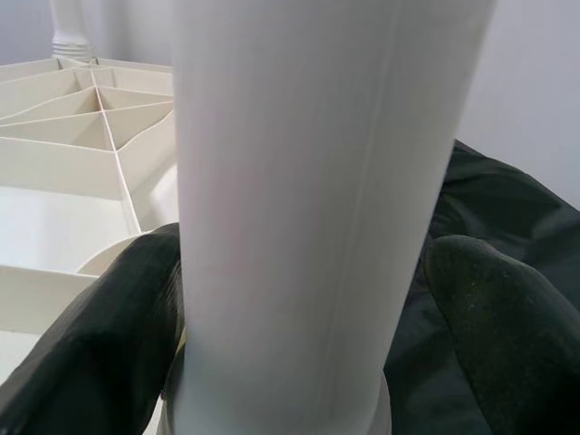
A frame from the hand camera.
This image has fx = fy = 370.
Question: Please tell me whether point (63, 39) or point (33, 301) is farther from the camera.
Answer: point (63, 39)

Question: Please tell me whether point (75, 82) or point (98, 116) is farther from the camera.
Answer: point (75, 82)

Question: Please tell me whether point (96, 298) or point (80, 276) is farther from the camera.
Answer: point (80, 276)

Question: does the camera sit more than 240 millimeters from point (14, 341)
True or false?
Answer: False

